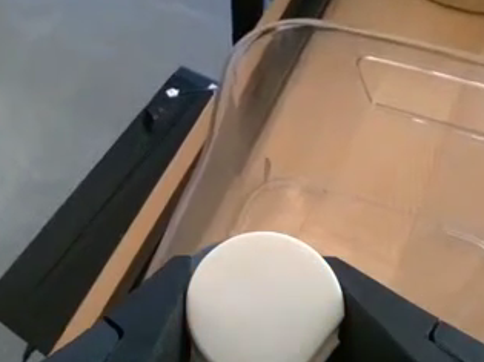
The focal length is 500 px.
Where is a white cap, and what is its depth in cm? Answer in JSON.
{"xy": [265, 292], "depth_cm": 8.5}
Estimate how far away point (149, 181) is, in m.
0.688
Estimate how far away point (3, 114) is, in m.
1.373
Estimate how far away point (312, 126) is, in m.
0.298
